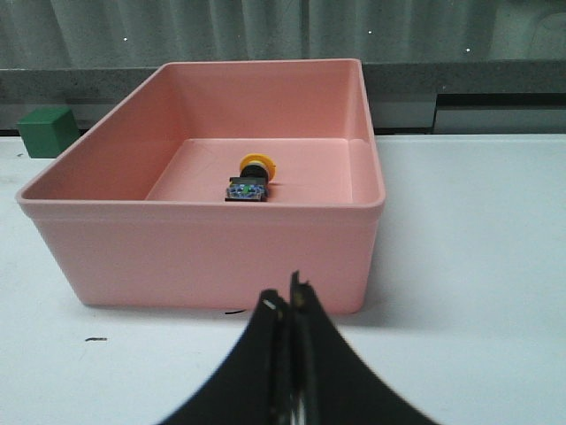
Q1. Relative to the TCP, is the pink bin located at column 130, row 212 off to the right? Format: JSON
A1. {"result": false}

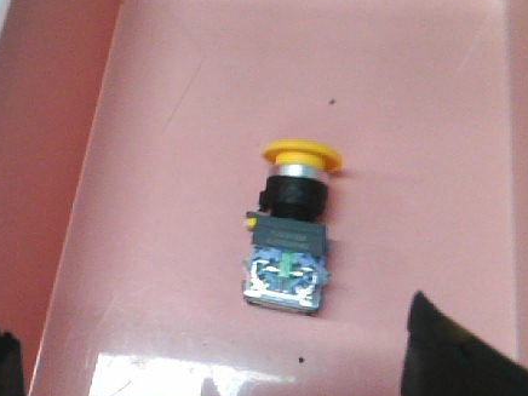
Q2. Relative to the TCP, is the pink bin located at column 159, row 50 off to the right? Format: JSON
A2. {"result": false}

